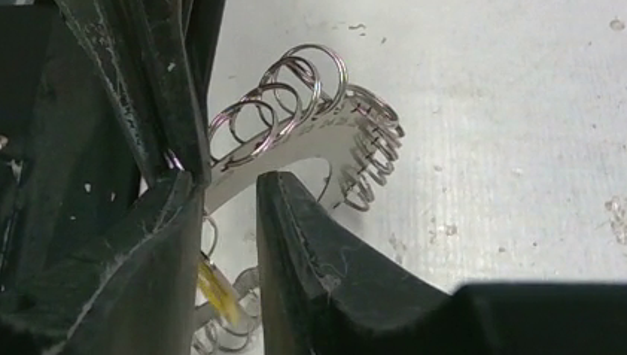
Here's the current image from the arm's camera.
Prompt: what's the real distance point [110, 193] to point [551, 106]
Roughly is fine.
Response: A string stretched from point [110, 193] to point [551, 106] would measure 223 millimetres.

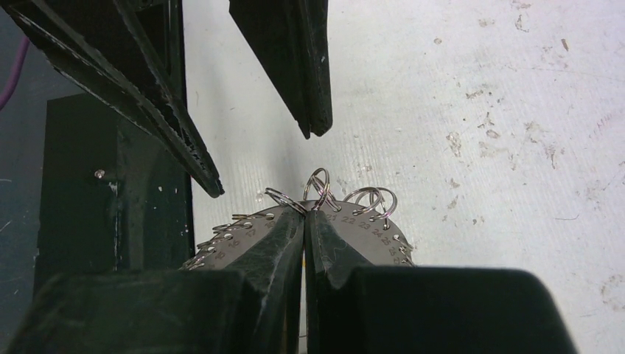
Prompt: what's the real distance point [430, 60] to point [88, 182]
Roughly is fine.
Response: A string stretched from point [430, 60] to point [88, 182] would measure 328 millimetres.

